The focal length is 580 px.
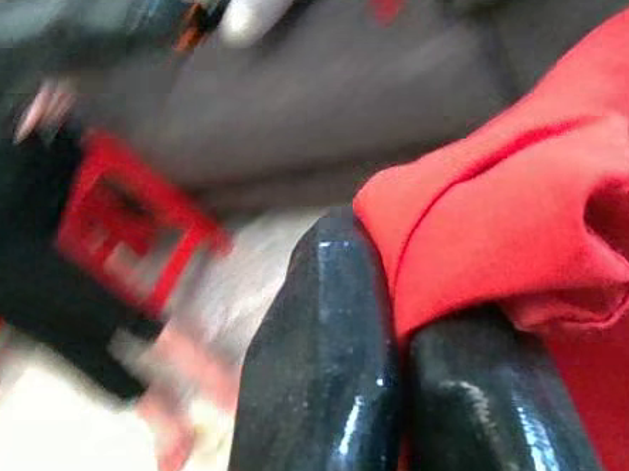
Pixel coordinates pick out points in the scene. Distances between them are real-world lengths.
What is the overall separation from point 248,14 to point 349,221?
914mm

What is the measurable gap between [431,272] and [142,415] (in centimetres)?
112.7

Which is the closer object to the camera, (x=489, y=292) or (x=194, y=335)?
(x=489, y=292)

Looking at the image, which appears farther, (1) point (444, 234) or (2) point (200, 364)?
(2) point (200, 364)

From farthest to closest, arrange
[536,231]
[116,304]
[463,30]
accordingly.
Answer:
1. [116,304]
2. [463,30]
3. [536,231]

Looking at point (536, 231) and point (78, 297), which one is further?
point (78, 297)

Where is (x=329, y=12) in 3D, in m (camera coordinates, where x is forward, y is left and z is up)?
(0.958, -0.025, 0.372)

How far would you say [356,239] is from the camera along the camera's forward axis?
0.070m

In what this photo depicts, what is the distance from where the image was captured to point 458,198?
0.065m

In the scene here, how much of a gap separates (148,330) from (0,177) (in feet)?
1.122

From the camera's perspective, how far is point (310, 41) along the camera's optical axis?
0.954 m

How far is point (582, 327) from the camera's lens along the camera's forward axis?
0.191ft

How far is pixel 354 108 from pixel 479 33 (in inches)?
8.86

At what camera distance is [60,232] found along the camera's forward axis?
99.9 cm

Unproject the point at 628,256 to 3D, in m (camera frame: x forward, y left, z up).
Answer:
(0.063, -0.036, -0.002)

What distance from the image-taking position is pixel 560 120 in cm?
6.8

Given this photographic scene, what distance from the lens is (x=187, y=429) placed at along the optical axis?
108.7cm

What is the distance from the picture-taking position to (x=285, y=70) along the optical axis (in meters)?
0.977

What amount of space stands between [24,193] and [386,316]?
1038mm

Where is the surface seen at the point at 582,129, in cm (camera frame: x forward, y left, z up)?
(6.7, -3.2, 1.3)

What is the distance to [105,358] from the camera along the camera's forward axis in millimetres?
1035

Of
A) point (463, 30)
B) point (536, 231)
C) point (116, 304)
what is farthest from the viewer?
point (116, 304)

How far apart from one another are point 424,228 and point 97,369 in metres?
1.070
